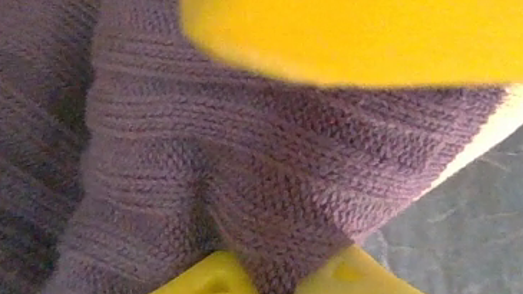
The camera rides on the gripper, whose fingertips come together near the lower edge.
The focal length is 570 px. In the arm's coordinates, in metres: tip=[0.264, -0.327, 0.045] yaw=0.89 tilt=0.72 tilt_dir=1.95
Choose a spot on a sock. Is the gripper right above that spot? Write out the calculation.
Sock: pixel (0, 204)
Spot straight below the gripper: (232, 258)
Gap right in the image ≈ -0.045 m
Gap up in the image ≈ 0.013 m
Image right, in the arm's axes = (cos(yaw), sin(yaw)) = (cos(0.89), sin(0.89)) = (0.629, 0.777)
Image up, in the arm's axes = (-sin(yaw), cos(yaw)) = (-0.777, 0.629)
Move = gap right * image right + gap up * image up = -0.045 * (0.629, 0.777) + 0.013 * (-0.777, 0.629) = (-0.038, -0.027) m
Goal = tip + move = (0.264, -0.327) + (-0.038, -0.027) = (0.226, -0.354) m
Distance to move = sqrt((-0.038)^2 + (-0.027)^2) = 0.047 m
Lined up (within 0.02 m)? 0.047 >= 0.02, so no
